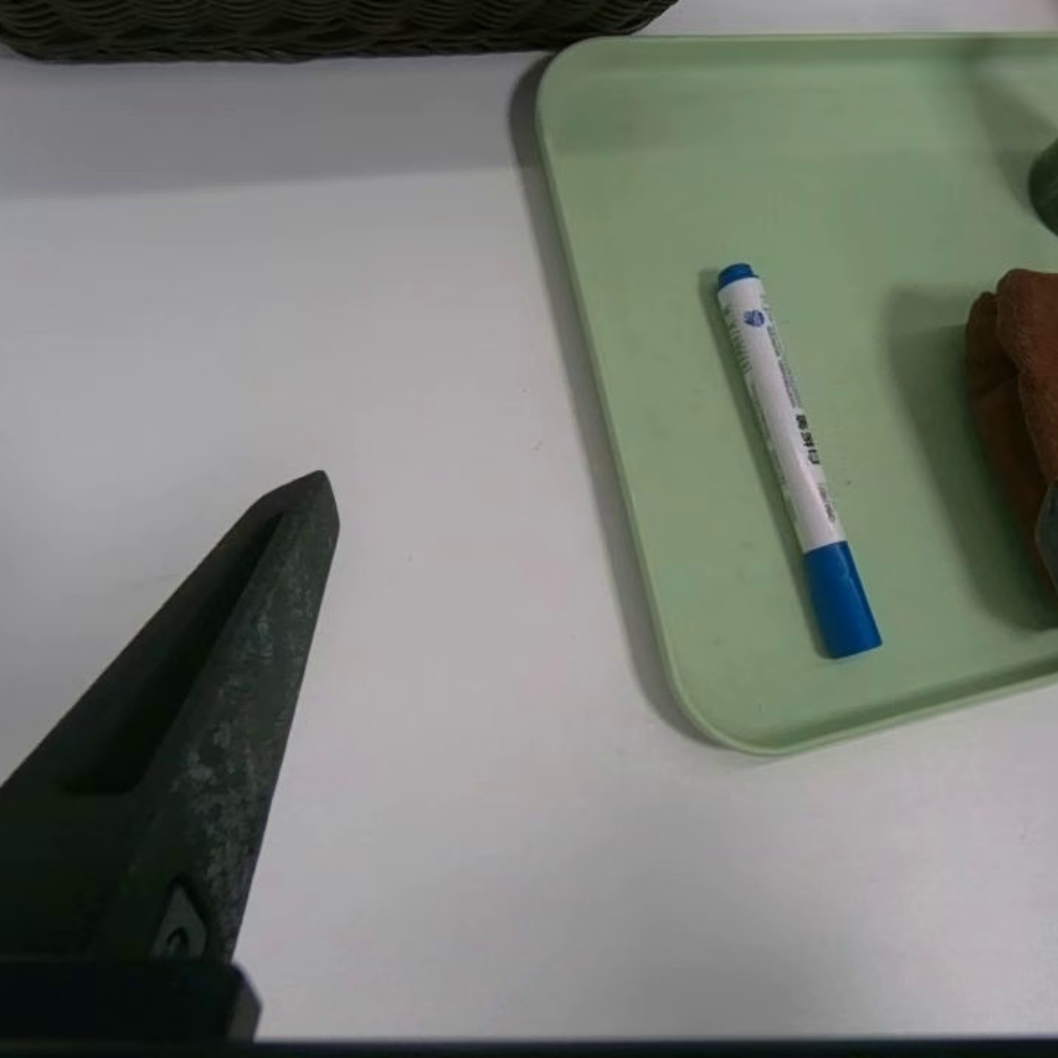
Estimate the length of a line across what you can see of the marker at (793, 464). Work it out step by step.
Physical span: about 14.2 cm
Edges: (728, 268), (856, 652)
Apparent span = sqrt((856 - 728)^2 + (652 - 268)^2) = 405 px
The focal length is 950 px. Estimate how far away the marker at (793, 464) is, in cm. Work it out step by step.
Distance = focal length * physical span / apparent span = 950 * 14.2 / 405 = 33.3 cm
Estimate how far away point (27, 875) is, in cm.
6.6
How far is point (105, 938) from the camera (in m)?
0.06
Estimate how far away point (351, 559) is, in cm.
29.7
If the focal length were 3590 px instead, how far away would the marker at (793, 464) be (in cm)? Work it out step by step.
Distance = focal length * physical span / apparent span = 3590 * 14.2 / 405 = 125.9 cm
